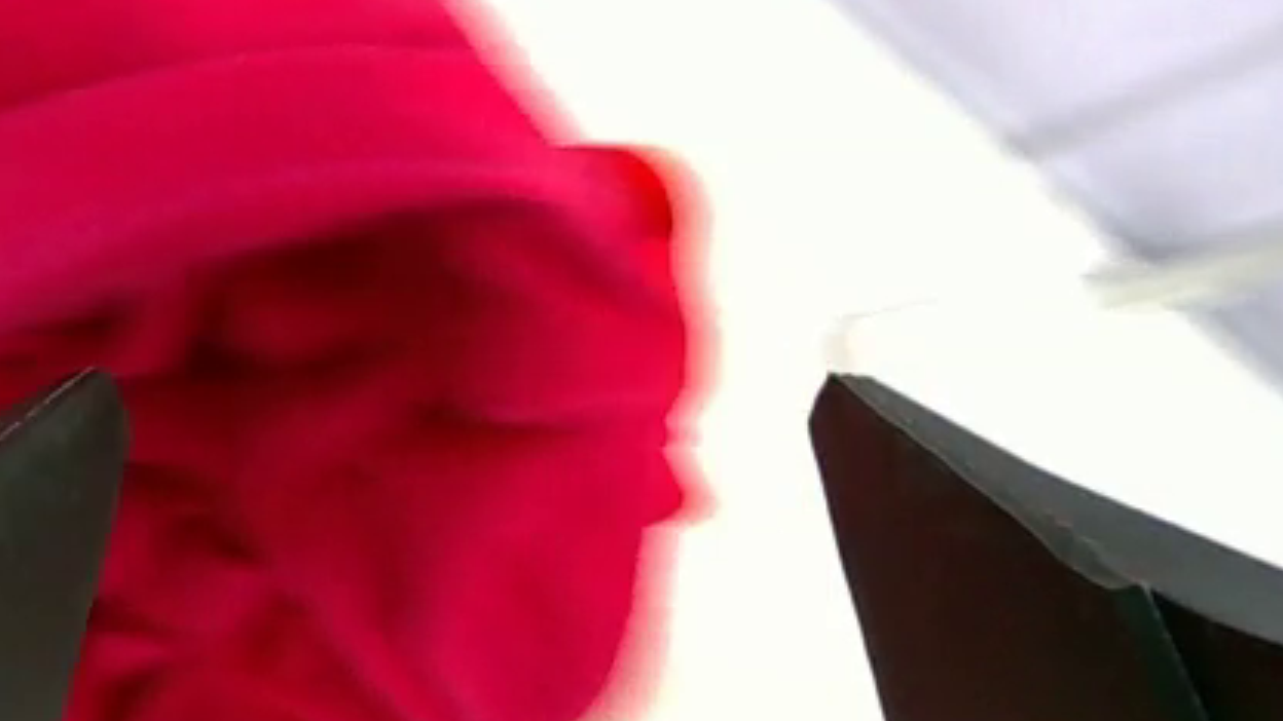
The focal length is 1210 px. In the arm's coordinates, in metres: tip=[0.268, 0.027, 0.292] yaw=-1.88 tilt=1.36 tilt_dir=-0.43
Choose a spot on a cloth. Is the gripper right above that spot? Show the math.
Cloth: at (223, 198)
Where the gripper would land: (156, 576)
Offset right in the picture ≈ -0.022 m, after correcting for the viewing angle (in raw pixels, the point is right of the landing spot)
Offset up in the picture ≈ 0.042 m
Picture right, in the arm's axes = (cos(yaw), sin(yaw)) = (cos(-1.88), sin(-1.88)) = (-0.304, -0.953)
Picture up, in the arm's axes = (-sin(yaw), cos(yaw)) = (0.953, -0.304)
Move = offset right · picture right + offset up · picture up = -0.022 · (-0.304, -0.953) + 0.042 · (0.953, -0.304) = (0.047, 0.008) m
Goal = tip + move = (0.268, 0.027) + (0.047, 0.008) = (0.315, 0.035) m
Distance to move = √(0.047² + 0.008²) = 0.048 m
Lined up (within 0.02 m)? 0.048 ≥ 0.02, so no
